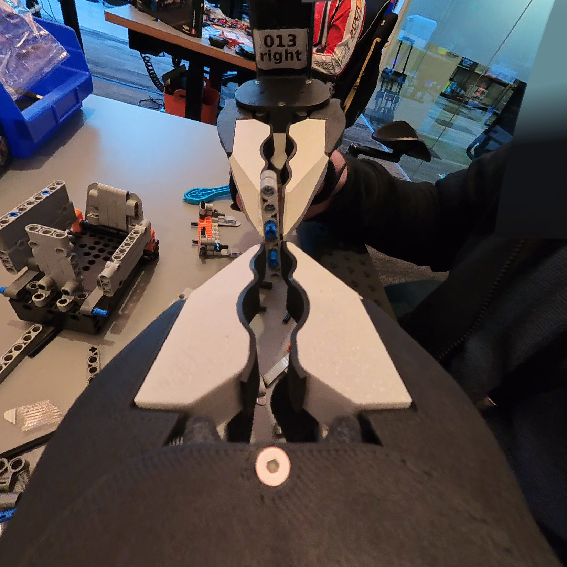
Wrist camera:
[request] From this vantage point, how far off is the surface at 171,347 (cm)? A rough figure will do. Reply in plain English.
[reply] I'd say 8 centimeters.
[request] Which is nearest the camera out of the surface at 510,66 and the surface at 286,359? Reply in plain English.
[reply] The surface at 286,359 is closest.
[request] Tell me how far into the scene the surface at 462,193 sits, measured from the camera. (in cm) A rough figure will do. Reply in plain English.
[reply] 33 centimeters or so.
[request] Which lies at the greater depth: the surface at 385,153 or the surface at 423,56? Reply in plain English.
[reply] The more distant is the surface at 423,56.
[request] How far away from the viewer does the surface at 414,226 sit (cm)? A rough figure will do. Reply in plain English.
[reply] 35 centimeters from the camera.
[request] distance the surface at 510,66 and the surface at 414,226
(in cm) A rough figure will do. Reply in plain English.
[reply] That's roughly 254 centimeters.
